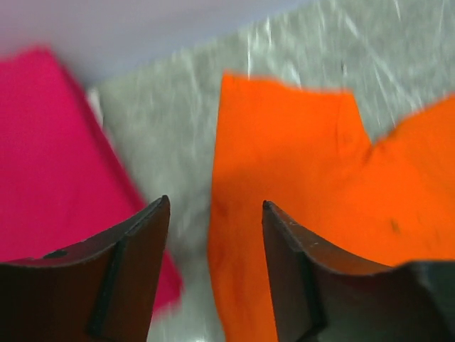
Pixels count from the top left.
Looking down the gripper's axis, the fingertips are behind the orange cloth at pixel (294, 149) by 12.1 cm.
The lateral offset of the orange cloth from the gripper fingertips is 7.5 cm to the right.
